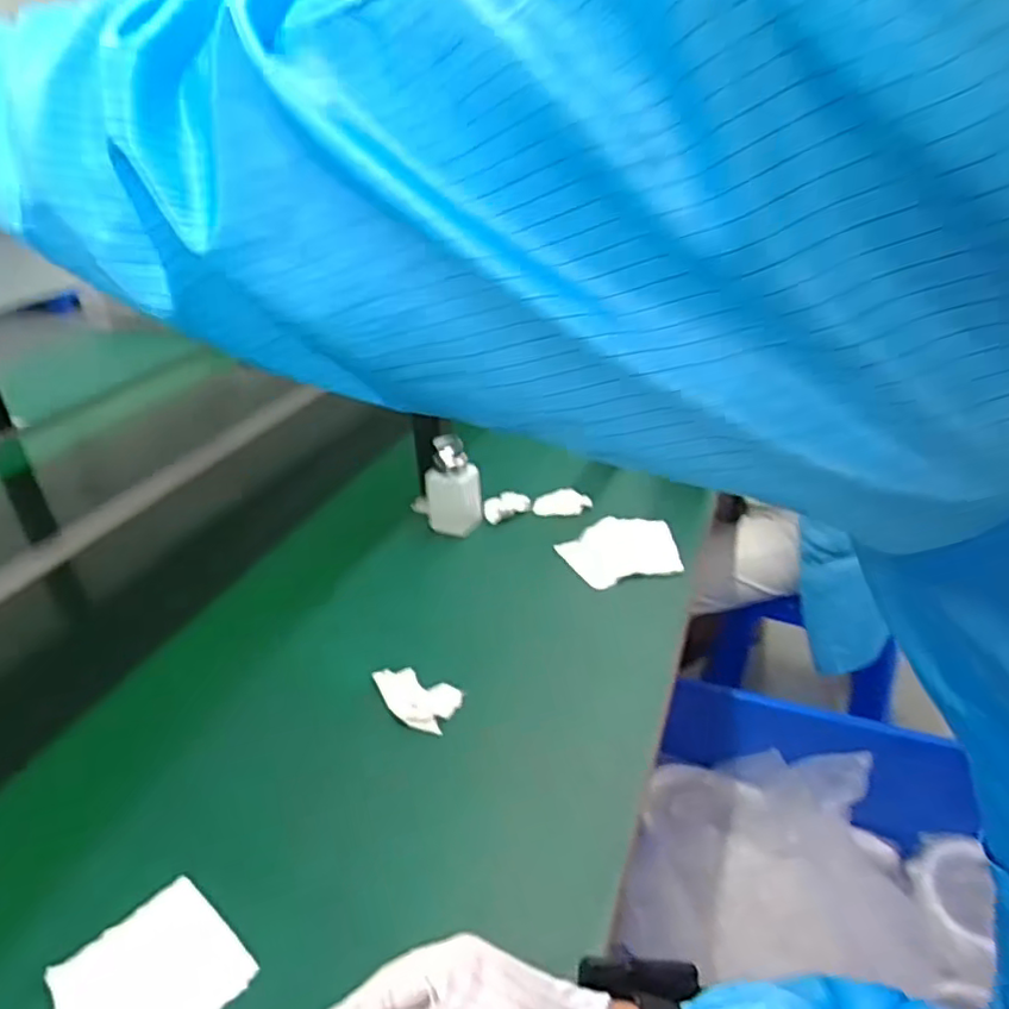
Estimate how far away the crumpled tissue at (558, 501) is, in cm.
95.7
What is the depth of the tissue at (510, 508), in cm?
95.2
